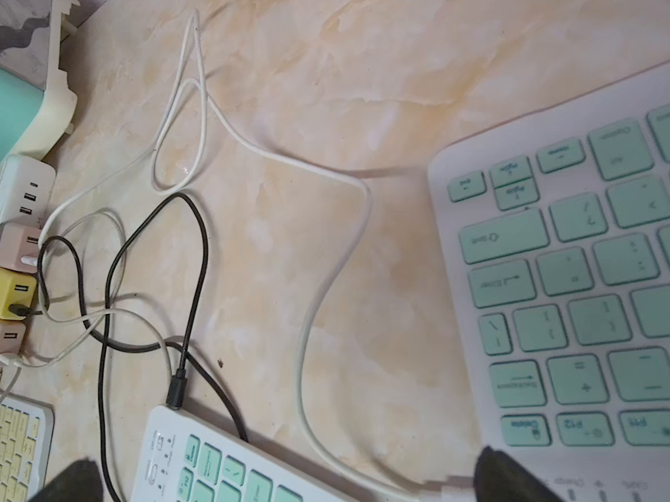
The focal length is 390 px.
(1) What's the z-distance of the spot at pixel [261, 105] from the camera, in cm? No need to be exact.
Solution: 26 centimeters
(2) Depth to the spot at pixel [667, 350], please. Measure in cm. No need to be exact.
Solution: 14 centimeters
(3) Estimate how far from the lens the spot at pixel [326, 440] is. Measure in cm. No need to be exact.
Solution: 18 centimeters
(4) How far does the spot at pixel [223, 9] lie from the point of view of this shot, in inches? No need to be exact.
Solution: 12 inches
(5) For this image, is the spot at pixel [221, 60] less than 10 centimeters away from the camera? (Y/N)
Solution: N
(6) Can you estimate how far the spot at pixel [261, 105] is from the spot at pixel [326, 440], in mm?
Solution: 195 millimeters
